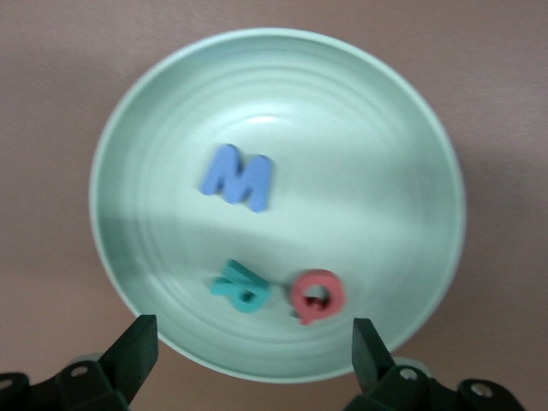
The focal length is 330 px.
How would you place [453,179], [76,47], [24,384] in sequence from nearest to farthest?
[24,384] < [453,179] < [76,47]

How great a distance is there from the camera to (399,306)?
0.193m

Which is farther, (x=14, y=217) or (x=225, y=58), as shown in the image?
(x=14, y=217)

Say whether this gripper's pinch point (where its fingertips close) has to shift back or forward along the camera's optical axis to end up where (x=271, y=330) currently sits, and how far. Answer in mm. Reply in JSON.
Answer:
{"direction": "forward", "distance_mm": 55}

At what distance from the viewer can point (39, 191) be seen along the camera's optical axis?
0.214 metres

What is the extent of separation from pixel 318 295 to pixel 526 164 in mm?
139

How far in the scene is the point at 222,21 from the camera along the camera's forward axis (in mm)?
174

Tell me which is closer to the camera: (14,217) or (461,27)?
(461,27)

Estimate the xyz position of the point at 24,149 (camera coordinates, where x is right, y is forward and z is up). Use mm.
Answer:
(-158, 206, 37)

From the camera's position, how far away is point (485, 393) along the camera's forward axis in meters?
0.094

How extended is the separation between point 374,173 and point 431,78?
57 millimetres

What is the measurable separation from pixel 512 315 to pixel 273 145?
7.23 inches

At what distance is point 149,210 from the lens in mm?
202

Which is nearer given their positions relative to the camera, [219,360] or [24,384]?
[24,384]

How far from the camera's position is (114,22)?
7.06 inches

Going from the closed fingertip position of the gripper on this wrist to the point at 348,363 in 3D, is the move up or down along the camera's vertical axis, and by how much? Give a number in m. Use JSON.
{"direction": "down", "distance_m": 0.030}

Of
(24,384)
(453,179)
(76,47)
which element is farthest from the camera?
(76,47)

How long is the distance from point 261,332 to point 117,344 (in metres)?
0.114

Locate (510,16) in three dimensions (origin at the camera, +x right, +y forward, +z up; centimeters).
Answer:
(11.5, 16.2, 9.4)

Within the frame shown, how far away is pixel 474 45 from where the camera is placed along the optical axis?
0.547ft

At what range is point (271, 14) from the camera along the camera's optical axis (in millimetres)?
171

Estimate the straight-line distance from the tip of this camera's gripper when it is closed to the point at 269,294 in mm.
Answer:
43

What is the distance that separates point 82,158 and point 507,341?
295mm

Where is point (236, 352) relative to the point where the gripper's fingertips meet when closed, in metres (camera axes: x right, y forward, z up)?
(-0.016, 0.051, -0.031)

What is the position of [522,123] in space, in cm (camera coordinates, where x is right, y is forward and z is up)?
(13.1, 17.5, 4.5)

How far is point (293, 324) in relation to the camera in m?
0.216

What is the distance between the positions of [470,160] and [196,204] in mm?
159
